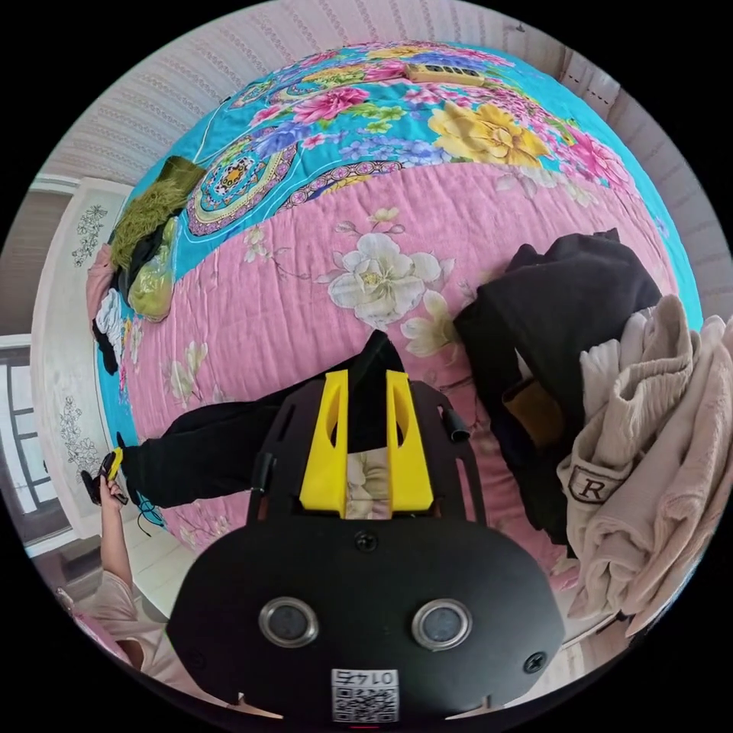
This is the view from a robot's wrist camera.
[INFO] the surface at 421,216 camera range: 26.8 centimeters.
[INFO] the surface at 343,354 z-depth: 30.8 centimeters.
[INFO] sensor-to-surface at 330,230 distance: 30.5 centimeters.
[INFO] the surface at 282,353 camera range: 33.7 centimeters.
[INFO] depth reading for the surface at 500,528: 26.6 centimeters.
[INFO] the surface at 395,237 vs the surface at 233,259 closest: The surface at 395,237.
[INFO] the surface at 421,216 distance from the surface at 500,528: 52.5 centimeters.
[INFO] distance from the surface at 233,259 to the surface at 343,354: 31.9 centimeters.
